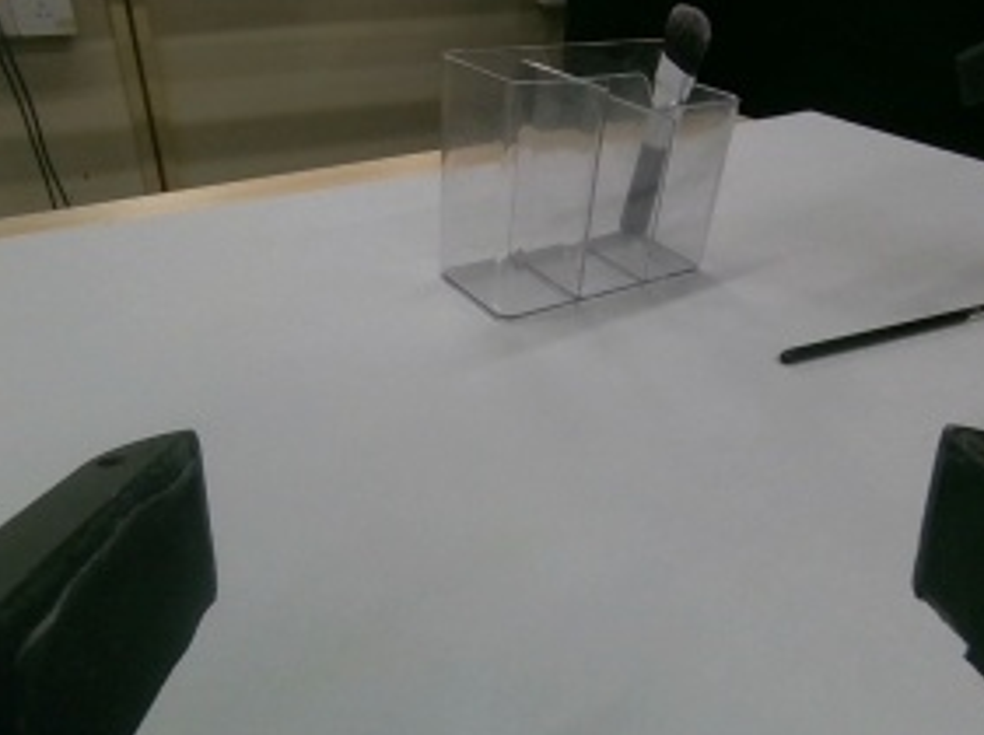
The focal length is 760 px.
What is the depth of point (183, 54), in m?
1.35
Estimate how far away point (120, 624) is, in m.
0.07
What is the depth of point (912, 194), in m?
0.51
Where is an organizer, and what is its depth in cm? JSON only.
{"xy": [586, 162], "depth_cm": 31.2}
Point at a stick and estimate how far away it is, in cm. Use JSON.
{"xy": [891, 334], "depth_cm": 34.0}
